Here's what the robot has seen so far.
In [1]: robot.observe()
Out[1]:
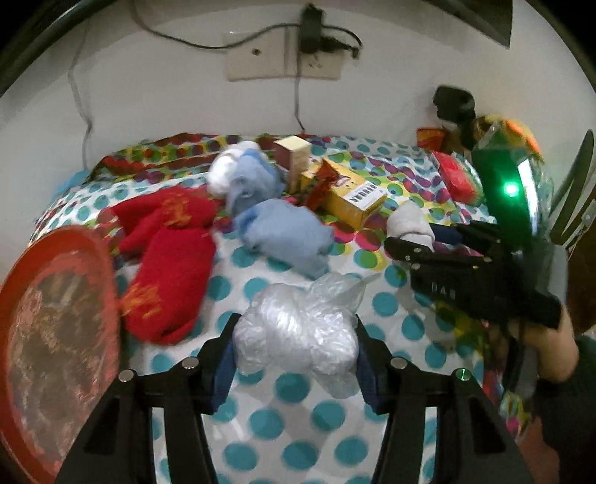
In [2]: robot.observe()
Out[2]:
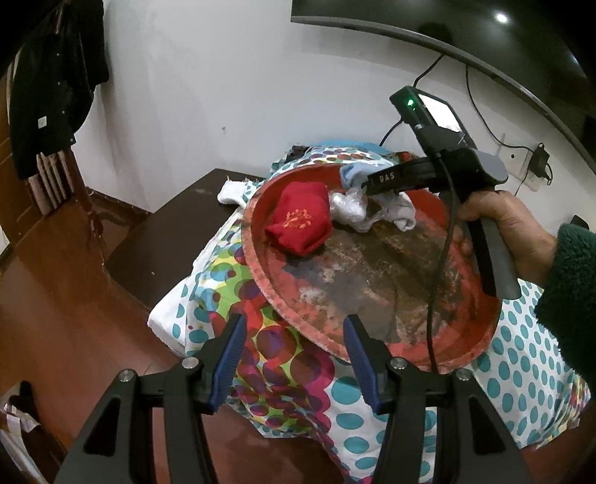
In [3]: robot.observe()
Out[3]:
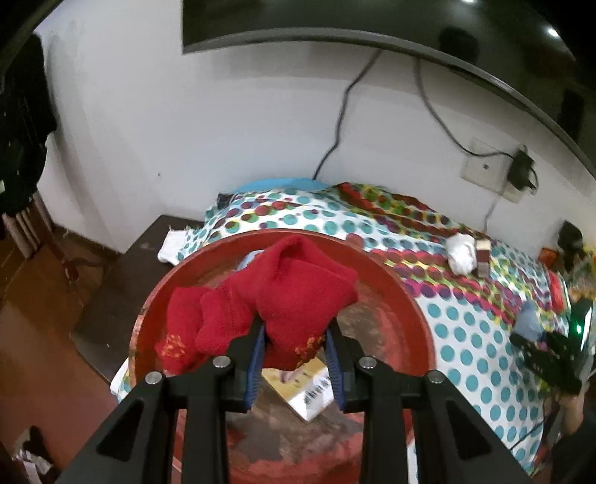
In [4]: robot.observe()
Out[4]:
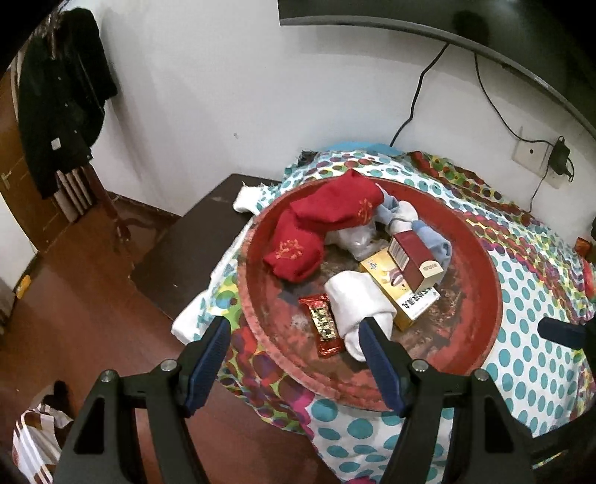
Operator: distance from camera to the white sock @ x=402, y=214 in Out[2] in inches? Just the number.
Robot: 10.9
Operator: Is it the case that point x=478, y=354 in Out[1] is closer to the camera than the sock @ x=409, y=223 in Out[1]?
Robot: Yes
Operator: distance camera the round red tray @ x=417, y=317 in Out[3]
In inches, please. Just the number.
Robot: 8.8
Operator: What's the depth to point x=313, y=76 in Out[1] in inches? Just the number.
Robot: 10.3
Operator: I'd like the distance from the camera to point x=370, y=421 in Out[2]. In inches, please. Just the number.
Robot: 5.7
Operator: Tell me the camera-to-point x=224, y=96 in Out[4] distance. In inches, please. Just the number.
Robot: 20.2
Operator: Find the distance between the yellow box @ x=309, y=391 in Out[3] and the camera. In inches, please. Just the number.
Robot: 7.0
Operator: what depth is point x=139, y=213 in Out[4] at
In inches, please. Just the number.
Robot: 50.5
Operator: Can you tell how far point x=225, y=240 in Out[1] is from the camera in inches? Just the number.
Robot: 8.5
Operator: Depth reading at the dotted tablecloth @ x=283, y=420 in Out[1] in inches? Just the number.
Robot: 5.0
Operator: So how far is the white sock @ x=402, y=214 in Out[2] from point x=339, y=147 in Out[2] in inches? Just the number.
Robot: 9.8
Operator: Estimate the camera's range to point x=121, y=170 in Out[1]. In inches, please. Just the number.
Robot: 11.3
